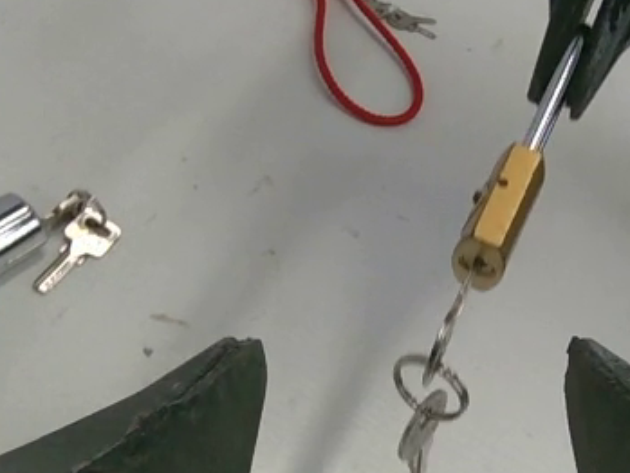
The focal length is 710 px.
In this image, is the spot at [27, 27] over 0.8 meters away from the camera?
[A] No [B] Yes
A

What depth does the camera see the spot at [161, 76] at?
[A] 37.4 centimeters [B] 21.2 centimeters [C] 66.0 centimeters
A

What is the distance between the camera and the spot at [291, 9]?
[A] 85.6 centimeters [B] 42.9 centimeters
B

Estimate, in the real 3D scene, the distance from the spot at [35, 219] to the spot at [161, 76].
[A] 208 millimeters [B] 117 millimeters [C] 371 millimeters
B

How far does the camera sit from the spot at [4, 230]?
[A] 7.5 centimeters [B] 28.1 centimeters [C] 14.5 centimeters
B

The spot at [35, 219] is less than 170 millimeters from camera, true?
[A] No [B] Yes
A

